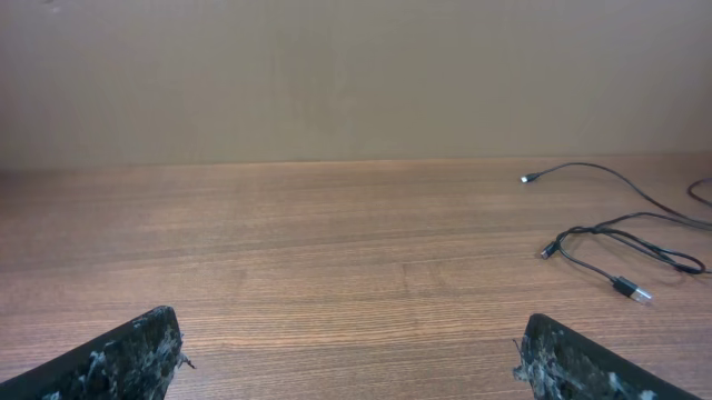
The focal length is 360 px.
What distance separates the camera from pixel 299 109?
0.577 meters

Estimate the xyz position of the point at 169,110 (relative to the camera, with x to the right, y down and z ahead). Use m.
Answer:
(-0.294, -0.143, 0.564)

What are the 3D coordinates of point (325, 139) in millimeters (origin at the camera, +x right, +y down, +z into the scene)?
(-52, -103, 605)

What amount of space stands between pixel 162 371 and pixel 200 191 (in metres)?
0.476

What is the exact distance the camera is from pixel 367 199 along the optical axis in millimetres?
507

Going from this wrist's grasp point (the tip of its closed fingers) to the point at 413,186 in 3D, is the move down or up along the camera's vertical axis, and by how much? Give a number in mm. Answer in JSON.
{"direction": "up", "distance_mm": 56}

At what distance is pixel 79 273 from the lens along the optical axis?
0.368 m

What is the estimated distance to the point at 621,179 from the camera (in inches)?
22.33

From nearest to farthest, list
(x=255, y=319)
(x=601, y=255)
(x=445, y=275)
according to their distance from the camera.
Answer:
(x=255, y=319)
(x=445, y=275)
(x=601, y=255)

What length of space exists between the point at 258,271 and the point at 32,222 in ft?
1.049

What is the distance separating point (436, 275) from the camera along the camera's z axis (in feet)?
1.213

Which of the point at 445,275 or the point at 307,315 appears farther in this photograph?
the point at 445,275

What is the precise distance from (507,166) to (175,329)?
604 mm

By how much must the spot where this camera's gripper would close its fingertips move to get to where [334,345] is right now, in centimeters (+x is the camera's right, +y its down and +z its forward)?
(-1.7, 8.4, 19.9)

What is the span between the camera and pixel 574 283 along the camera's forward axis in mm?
359

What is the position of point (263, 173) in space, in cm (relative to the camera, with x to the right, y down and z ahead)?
(-15.0, -4.4, 57.8)

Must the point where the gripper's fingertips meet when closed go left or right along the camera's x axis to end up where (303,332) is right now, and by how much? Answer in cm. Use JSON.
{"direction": "left", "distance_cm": 4.5}

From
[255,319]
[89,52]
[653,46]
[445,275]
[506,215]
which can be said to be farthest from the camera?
[653,46]

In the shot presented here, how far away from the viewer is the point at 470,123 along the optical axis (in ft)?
1.993

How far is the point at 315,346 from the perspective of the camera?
0.966 feet

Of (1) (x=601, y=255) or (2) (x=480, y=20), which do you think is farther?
(2) (x=480, y=20)

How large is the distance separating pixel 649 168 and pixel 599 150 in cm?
8.0

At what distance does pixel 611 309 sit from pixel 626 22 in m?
0.467

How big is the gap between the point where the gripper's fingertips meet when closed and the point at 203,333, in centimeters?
25.8

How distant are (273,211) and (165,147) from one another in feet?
0.845

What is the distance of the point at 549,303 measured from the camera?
335 millimetres

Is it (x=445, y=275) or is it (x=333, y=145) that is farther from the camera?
(x=333, y=145)
